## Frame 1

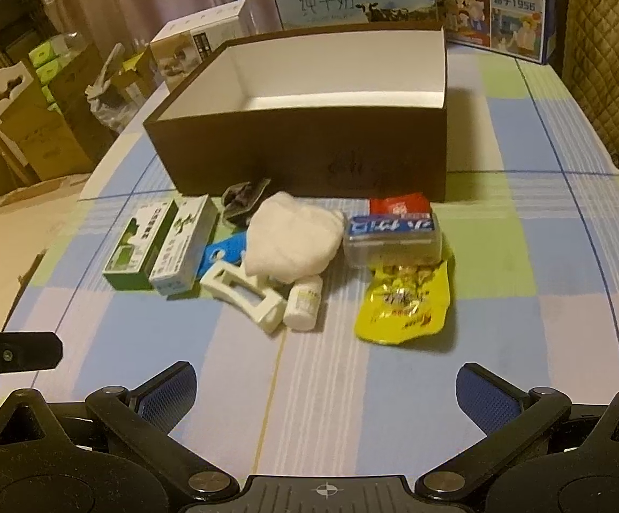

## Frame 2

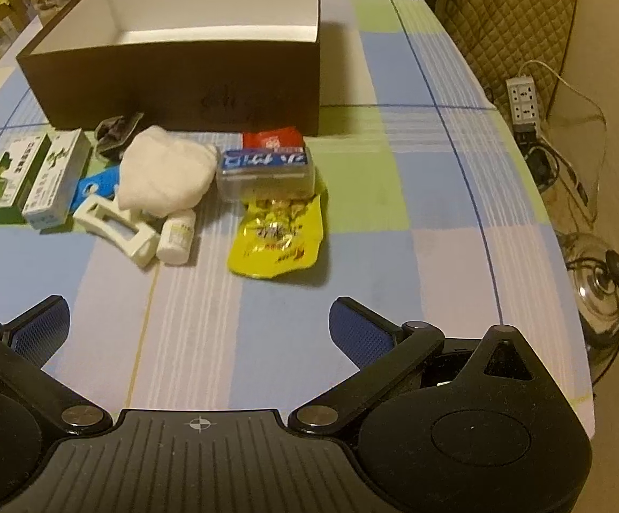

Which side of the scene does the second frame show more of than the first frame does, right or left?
Right.
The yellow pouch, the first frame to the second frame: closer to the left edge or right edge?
Left edge.
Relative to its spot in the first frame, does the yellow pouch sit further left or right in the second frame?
Left.
